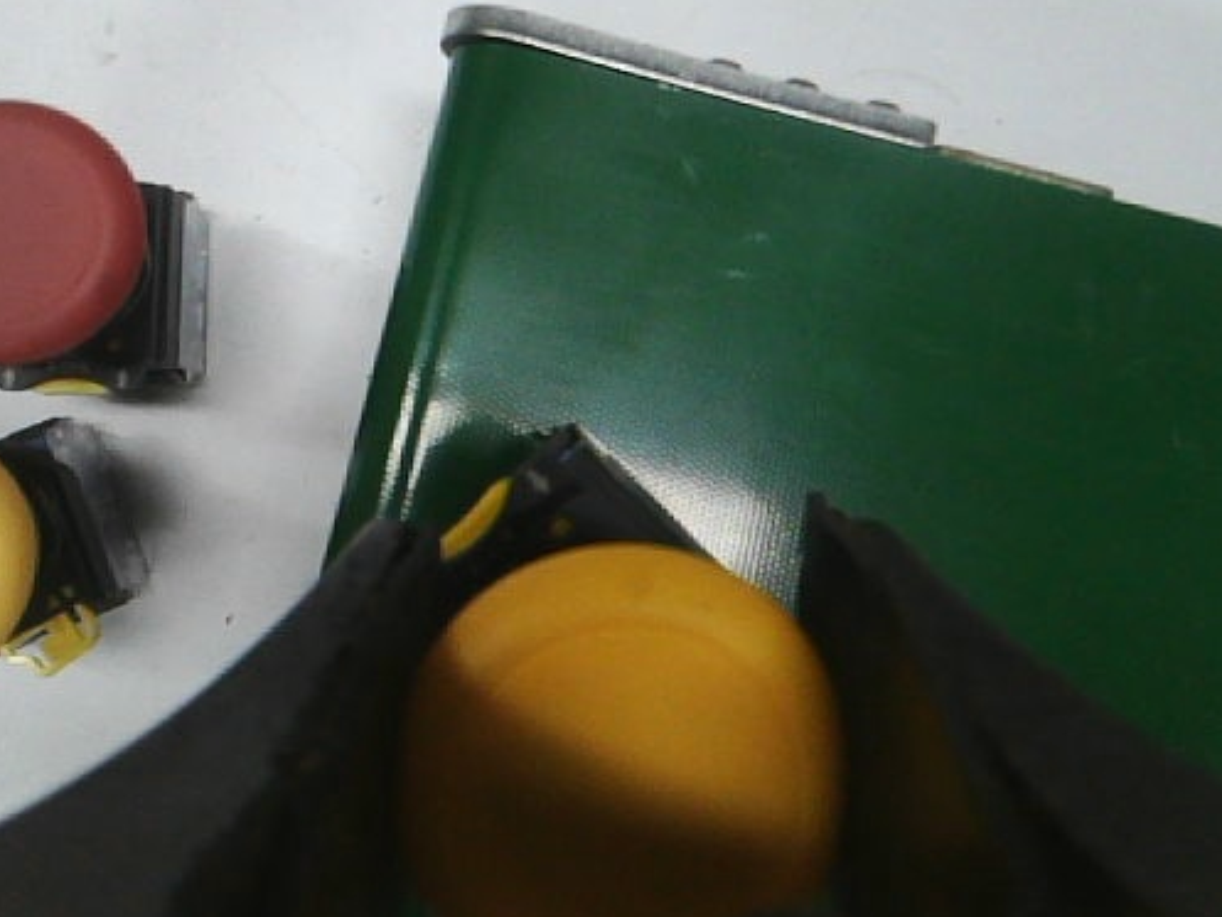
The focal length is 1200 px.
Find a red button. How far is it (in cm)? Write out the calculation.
Pixel: (1, 234)
Endpoints: (2, 102), (2, 362)
Size in pixels = 362 − 102 = 260 px
Physical size ≈ 3.7 cm
Depth = focal length × physical size ÷ size in pixels = 1200 × 3.7 ÷ 260 = 17.1 cm
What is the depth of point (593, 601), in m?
0.11
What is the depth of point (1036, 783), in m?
0.07
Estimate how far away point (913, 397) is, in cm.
19.4
